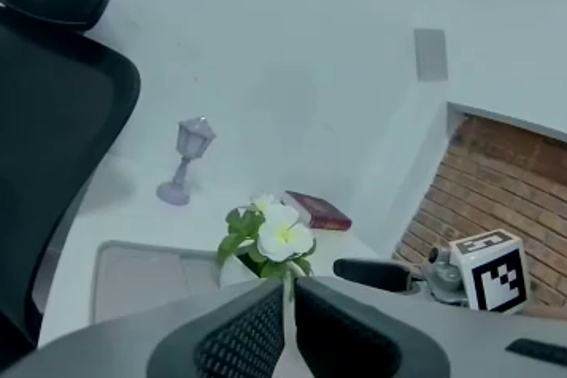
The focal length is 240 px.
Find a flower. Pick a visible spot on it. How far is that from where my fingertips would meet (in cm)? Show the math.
Where the fingertips would meet: at (300, 271), depth ~ 11.0 cm
Flower: at (285, 239), depth ~ 24.6 cm
Forward = object depth - fingertip depth = 24.6 - 11.0 = 13.6 cm
Right of the fingertips ~ -0.7 cm
Down from the fingertips ~ 2.8 cm
Distance = sqrt(forward**2 + right**2 + down**2) = sqrt(13.6**2 + (-0.7)**2 + 2.8**2) = 13.9 cm
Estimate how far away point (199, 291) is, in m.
0.265
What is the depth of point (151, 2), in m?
0.452
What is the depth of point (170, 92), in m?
0.551
